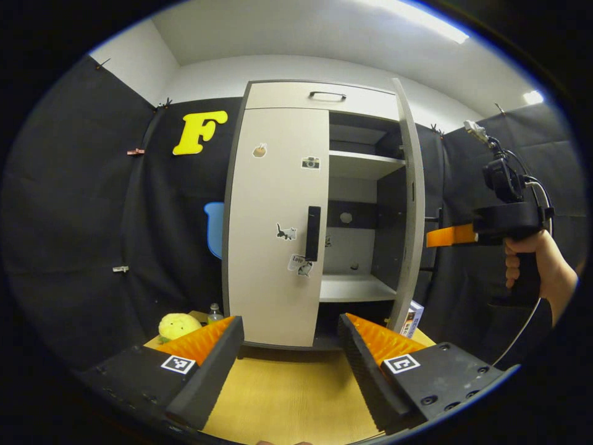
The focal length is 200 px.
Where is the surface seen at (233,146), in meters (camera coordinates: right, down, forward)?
(-0.177, -0.244, 0.502)

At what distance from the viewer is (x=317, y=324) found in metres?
0.639

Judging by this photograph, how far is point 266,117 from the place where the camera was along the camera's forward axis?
50.3cm

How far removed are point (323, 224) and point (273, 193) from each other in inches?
6.05

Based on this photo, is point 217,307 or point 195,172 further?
point 195,172

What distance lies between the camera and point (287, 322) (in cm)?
49.8

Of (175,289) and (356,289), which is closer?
(356,289)

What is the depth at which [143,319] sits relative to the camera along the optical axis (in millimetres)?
798

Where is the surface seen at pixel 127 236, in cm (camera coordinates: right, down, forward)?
(-90.7, 8.1, 77.6)

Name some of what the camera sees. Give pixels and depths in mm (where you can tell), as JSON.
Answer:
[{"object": "pale shoe cabinet", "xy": [321, 96], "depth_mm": 505}, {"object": "wooden table", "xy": [290, 395]}, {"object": "yellow plush toy", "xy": [175, 325], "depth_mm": 555}, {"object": "small bottle", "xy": [214, 313], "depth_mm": 617}, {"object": "black vertical handle", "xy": [313, 232], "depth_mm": 457}, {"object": "shelves", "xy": [357, 287], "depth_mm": 618}]

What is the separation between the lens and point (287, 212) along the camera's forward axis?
19.34 inches

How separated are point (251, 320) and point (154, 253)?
73.8 cm

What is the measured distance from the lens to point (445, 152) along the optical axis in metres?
0.896

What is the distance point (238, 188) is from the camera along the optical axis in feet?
1.628

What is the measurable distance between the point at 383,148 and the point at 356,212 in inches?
12.79

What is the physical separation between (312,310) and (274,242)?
240mm

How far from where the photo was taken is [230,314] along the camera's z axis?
49.8cm

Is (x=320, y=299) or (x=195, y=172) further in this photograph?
(x=195, y=172)
